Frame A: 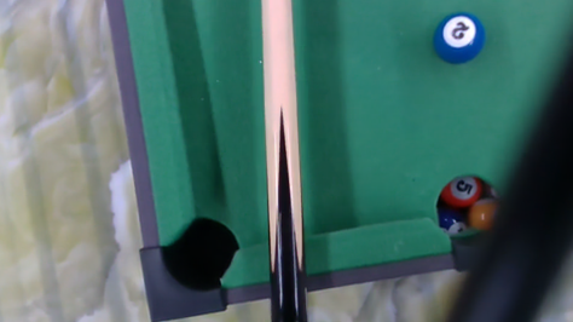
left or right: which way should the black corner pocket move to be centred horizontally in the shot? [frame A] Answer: right
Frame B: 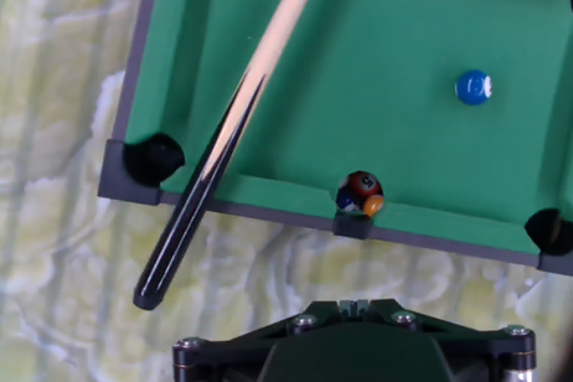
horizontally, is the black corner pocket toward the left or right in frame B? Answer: left
